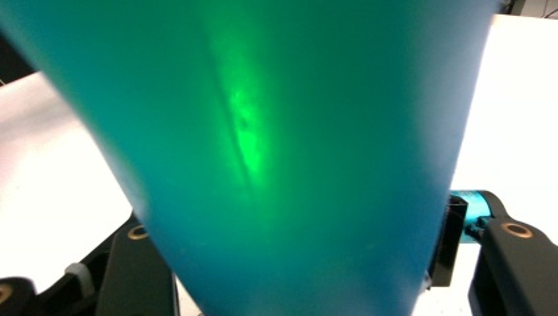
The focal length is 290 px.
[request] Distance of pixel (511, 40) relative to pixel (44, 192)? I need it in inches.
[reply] 17.8
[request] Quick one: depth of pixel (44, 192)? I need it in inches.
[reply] 8.9
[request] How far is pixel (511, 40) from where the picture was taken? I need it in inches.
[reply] 11.3
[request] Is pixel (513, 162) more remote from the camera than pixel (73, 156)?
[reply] no
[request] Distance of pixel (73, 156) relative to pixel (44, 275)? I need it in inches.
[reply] 4.8
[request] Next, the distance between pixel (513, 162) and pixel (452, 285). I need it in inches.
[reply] 3.8
